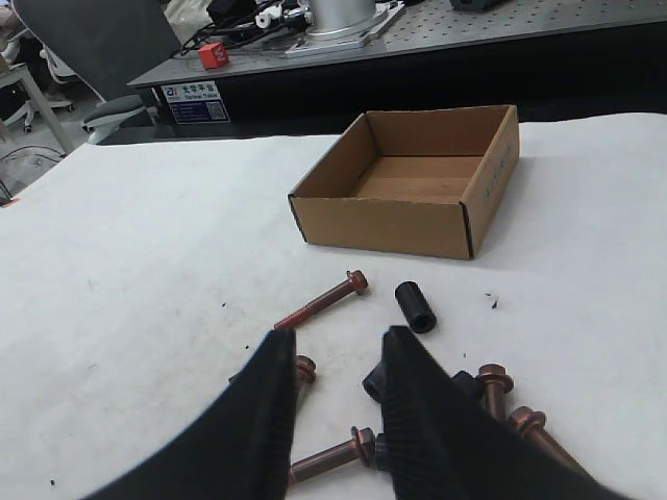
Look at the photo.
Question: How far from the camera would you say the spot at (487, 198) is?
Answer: 39.5 cm.

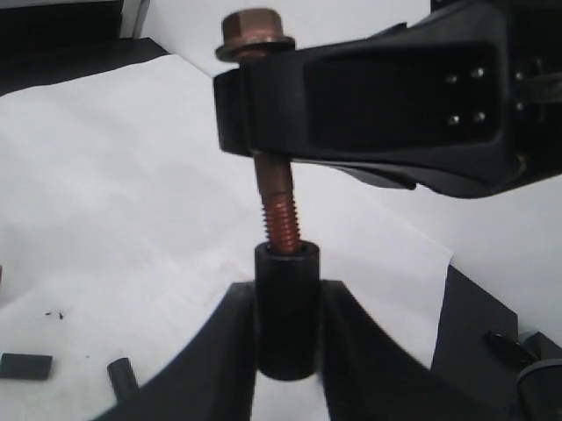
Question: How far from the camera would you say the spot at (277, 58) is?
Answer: 9.3 cm.

